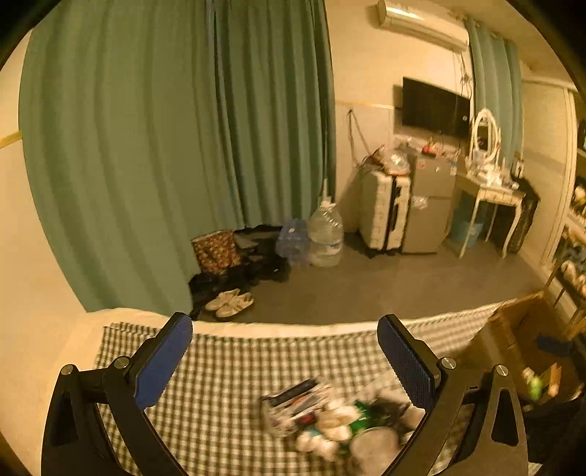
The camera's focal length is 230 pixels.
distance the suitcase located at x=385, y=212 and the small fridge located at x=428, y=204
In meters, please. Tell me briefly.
Close to 0.36 m.
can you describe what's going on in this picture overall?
it's a view of a lived-in room, seen over a surface with a black and white checkered cloth and a pile of small items on it. two dark gripper-like jaws reach in from the bottom, and long green curtains hang on the left. further back there's furniture, luggage and a screen up on the wall.
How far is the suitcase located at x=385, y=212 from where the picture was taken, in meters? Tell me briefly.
That's 1.44 m.
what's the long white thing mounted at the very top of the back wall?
an air conditioner
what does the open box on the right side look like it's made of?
brown cardboard
